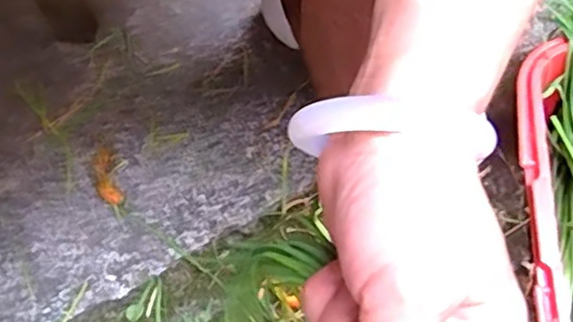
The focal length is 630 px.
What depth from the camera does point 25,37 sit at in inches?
24.87

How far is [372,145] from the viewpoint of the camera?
19.8cm

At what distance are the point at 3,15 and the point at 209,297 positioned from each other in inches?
14.70

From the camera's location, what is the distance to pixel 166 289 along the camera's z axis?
0.50m

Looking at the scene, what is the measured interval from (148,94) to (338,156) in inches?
15.44

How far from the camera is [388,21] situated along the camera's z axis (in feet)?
0.73

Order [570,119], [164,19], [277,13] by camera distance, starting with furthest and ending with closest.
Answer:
1. [164,19]
2. [277,13]
3. [570,119]

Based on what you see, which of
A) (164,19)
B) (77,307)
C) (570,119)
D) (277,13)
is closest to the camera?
(570,119)

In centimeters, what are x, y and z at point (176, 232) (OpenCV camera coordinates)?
(-8.7, 5.6, 50.8)

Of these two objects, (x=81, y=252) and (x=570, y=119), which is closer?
(x=570, y=119)

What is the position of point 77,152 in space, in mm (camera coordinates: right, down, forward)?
(-180, -8, 553)

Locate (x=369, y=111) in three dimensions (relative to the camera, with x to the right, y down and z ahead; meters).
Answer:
(0.026, -0.016, 0.200)

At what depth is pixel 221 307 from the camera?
48.9 centimetres

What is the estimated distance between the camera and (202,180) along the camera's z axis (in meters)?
0.53

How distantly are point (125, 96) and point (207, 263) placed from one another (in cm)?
18.1

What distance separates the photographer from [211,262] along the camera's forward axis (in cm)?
50.0

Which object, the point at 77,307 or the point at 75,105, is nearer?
the point at 77,307

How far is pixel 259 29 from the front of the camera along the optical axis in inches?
23.50

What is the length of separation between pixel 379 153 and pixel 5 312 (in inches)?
15.83

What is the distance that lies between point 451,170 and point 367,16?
118 mm

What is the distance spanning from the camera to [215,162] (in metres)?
0.54

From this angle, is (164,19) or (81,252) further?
(164,19)

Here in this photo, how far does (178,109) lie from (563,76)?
12.50 inches
